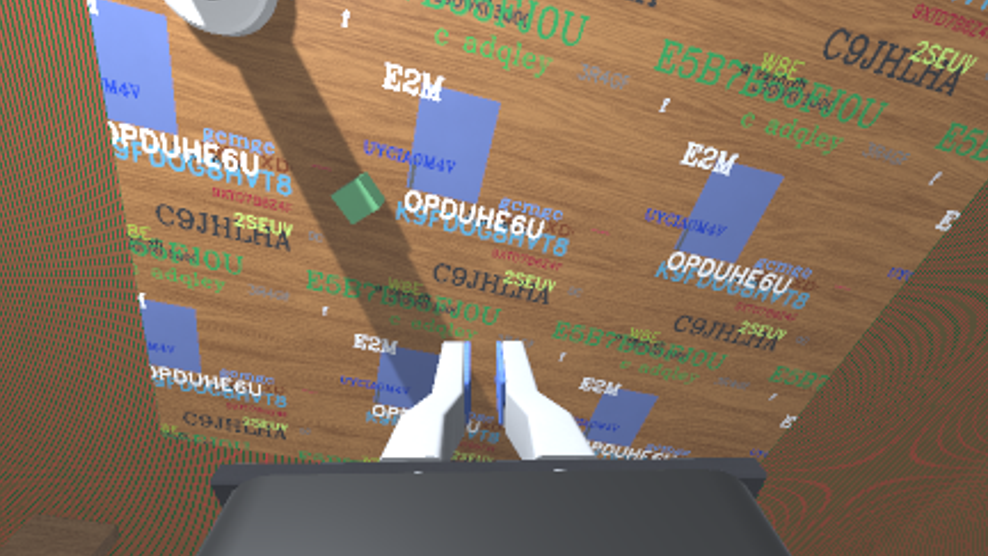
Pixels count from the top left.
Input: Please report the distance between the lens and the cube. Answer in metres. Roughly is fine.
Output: about 0.36 m
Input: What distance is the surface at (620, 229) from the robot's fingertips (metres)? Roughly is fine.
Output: about 0.30 m
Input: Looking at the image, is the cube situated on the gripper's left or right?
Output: left
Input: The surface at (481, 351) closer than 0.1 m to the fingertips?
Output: no
